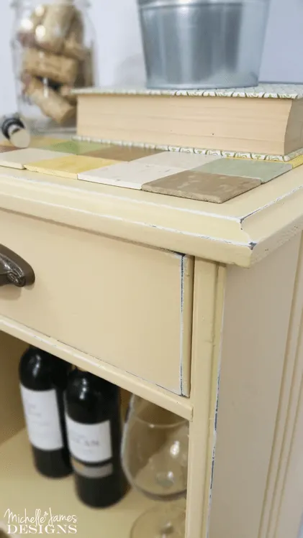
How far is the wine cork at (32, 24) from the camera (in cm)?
57.5
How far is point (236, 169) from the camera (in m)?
0.383
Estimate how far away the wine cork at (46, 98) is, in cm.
57.9
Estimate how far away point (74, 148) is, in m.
0.489
